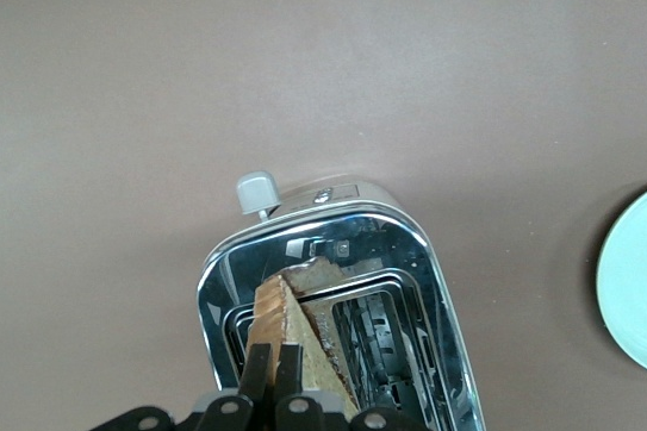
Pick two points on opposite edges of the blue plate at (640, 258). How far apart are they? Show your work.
Actual size ≈ 15.2 cm
Edge pixels: (639, 199), (639, 362)
Size in the image = 362 − 199 = 163 px
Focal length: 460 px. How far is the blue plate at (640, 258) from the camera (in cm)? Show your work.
Depth = focal length × actual size / size in the image = 460 × 15.2 / 163 = 42.9 cm
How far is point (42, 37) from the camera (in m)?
0.456
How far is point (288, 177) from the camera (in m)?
0.452
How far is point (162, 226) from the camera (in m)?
0.468
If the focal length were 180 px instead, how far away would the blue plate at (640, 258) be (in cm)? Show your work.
Depth = focal length × actual size / size in the image = 180 × 15.2 / 163 = 16.8 cm
